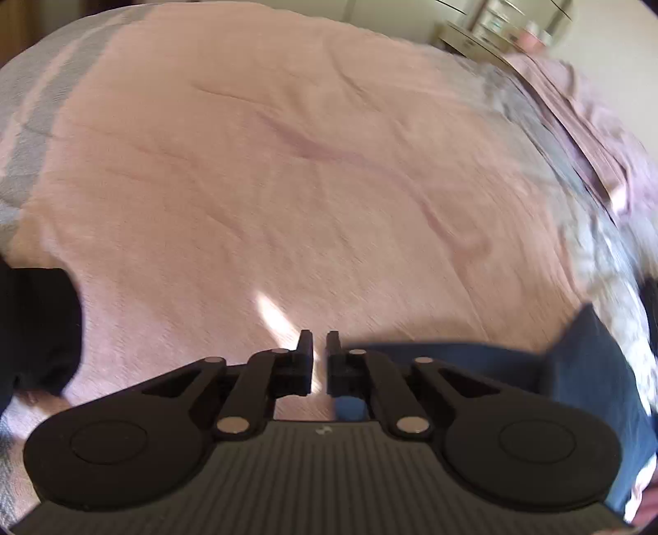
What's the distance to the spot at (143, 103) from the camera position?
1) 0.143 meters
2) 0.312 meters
2) 0.312 meters

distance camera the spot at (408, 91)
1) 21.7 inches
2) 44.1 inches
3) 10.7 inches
1) 21.7 inches

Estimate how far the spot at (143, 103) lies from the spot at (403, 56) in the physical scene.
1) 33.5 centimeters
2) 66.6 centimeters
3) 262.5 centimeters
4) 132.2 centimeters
2) 66.6 centimeters

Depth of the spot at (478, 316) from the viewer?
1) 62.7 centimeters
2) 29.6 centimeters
2) 29.6 centimeters

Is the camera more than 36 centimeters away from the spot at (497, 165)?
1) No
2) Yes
2) Yes

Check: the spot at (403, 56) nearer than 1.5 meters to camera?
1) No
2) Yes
2) Yes

